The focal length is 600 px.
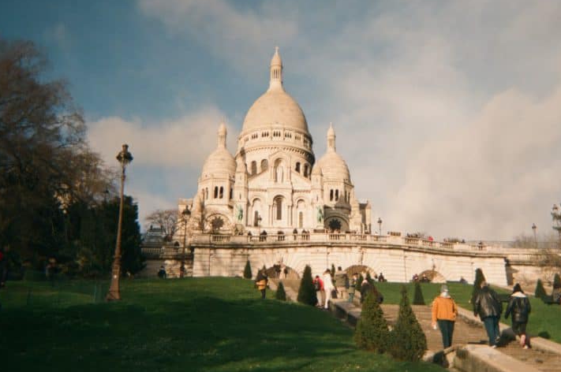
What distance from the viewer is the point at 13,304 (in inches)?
620

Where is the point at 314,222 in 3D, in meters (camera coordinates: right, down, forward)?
(3.91, 4.19, 68.79)

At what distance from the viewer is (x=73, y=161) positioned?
26.6 m

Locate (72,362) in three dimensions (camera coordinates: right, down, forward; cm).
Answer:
(-348, 297, 1049)

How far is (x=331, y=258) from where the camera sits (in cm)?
4054

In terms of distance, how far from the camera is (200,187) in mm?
78455

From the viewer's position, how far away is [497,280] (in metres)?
44.9

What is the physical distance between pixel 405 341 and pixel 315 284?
1207 cm

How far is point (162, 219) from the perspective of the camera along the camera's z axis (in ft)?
221

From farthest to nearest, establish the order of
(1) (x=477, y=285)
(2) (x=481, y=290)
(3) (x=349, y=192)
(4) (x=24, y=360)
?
(3) (x=349, y=192)
(1) (x=477, y=285)
(2) (x=481, y=290)
(4) (x=24, y=360)

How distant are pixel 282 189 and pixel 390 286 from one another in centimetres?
4068

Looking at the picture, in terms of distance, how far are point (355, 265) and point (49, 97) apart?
2255 centimetres

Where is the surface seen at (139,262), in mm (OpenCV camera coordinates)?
(-9379, 5078, 41155)

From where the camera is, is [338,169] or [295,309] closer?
[295,309]

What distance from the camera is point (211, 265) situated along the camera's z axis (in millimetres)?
41670

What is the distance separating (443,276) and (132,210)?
22604 millimetres

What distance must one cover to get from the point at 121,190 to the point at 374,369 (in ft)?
42.1

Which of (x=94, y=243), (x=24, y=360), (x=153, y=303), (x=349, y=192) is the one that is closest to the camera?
(x=24, y=360)

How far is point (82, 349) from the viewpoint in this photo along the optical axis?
11.4 metres

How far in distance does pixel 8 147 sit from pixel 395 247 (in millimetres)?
26483

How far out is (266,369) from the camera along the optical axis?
10626 millimetres

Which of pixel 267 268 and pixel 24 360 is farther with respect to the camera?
pixel 267 268

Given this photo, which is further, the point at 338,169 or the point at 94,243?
the point at 338,169
